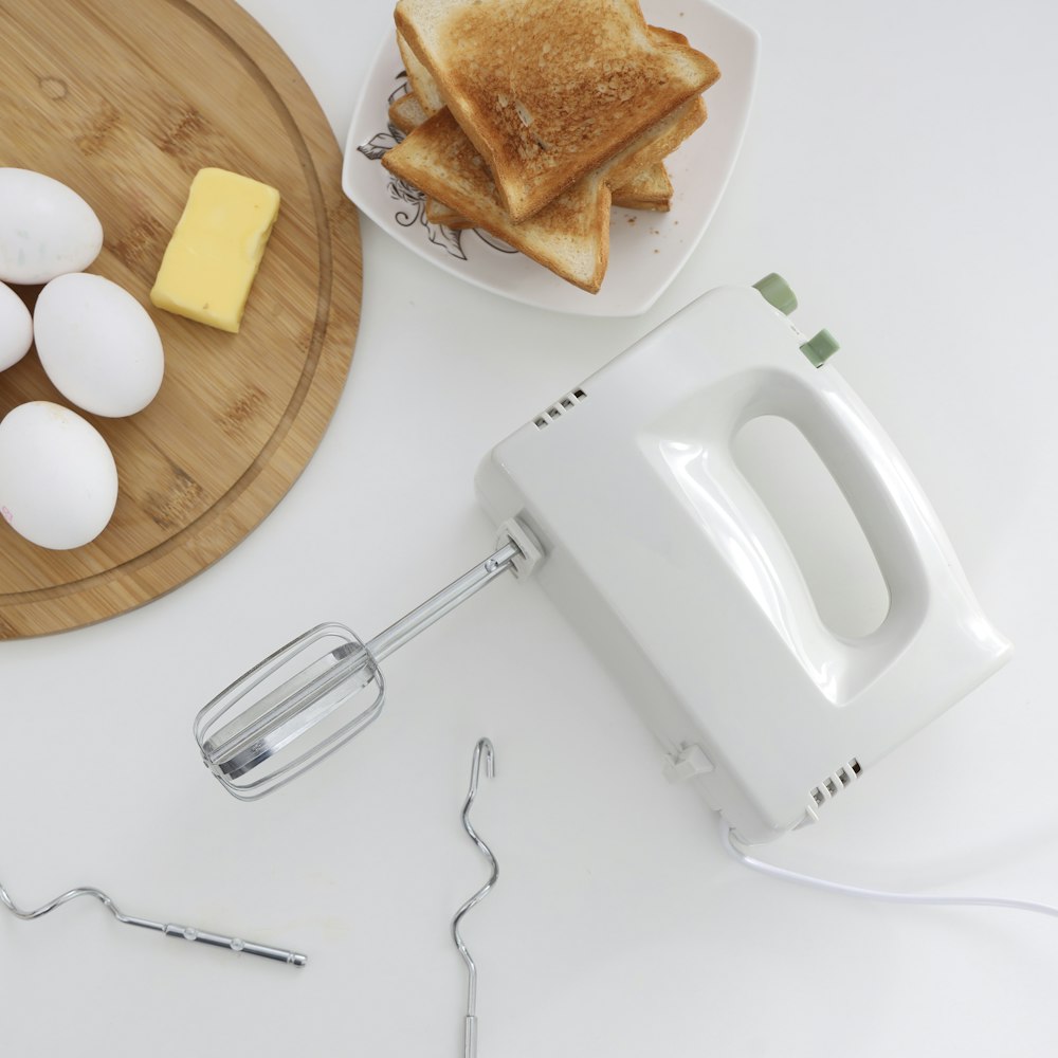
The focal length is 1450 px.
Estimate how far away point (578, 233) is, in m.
0.577
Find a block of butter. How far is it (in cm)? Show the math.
Pixel: (216, 249)
Edges: (190, 318), (243, 177)
Apparent span = √((243 − 190)² + (318 − 177)²) = 151 px
Actual span ≈ 5.9 cm
Depth = focal length × actual span / apparent span = 1450 × 5.9 / 151 = 56.7 cm
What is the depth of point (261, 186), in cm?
56.9
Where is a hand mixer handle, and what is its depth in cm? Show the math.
Pixel: (889, 529)
Edges: (771, 364), (949, 697)
Apparent span = √((949 − 771)² + (697 − 364)²) = 378 px
Actual span ≈ 13.8 cm
Depth = focal length × actual span / apparent span = 1450 × 13.8 / 378 = 52.9 cm
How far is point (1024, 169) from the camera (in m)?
0.642
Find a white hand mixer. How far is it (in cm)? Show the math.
Pixel: (677, 580)
Edges: (201, 713), (937, 523)
Apparent span = √((937 − 201)² + (713 − 523)²) = 760 px
Actual span ≈ 27.6 cm
Depth = focal length × actual span / apparent span = 1450 × 27.6 / 760 = 52.7 cm
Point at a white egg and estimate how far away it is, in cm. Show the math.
Pixel: (97, 344)
Edges: (52, 279), (142, 407)
Apparent span = √((142 − 52)² + (407 − 279)²) = 156 px
Actual span ≈ 5.8 cm
Depth = focal length × actual span / apparent span = 1450 × 5.8 / 156 = 53.9 cm
